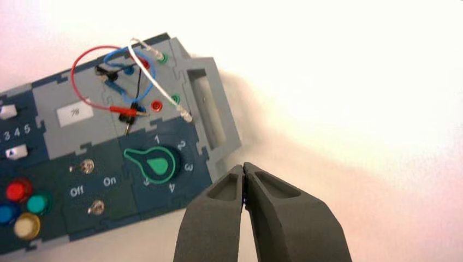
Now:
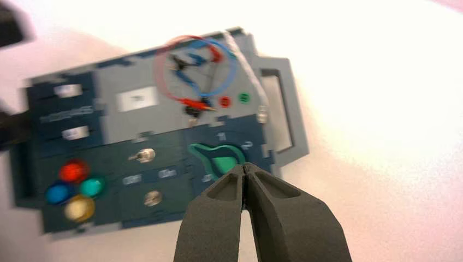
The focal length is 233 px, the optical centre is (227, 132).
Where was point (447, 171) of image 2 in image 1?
[441, 151]
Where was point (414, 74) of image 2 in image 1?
[407, 56]
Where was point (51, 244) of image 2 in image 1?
hidden
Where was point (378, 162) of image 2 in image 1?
[373, 144]
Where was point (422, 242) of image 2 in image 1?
[417, 223]
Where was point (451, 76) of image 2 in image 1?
[443, 57]
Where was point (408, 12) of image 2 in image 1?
out of view
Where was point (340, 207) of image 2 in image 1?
[335, 189]
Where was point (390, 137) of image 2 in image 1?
[384, 119]
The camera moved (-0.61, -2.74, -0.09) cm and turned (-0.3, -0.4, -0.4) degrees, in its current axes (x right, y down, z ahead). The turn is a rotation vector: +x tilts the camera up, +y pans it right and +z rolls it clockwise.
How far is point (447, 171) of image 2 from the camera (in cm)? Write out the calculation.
Same point in image 1: (441, 151)
Lens distortion: small
Corrected for the turn = (441, 151) rotated by (0.3, 0.4, 0.4) degrees = (444, 151)
Disparity in y = 151 − 171 = -20 px
Pixels from centre = 151 − 132 = 19 px
Depth = (focal length × move down − pixels from centre × move ahead) / disparity = (233 × (-2.74) − 19 × (-0.09)) / (-20) = (-638.42 − (-1.71)) / (-20) = -636.71 / (-20) = 31.8 cm
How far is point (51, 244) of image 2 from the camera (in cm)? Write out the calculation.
Same point in image 1: hidden, so can't triangulate
Estimated depth ≈ 39.3 cm
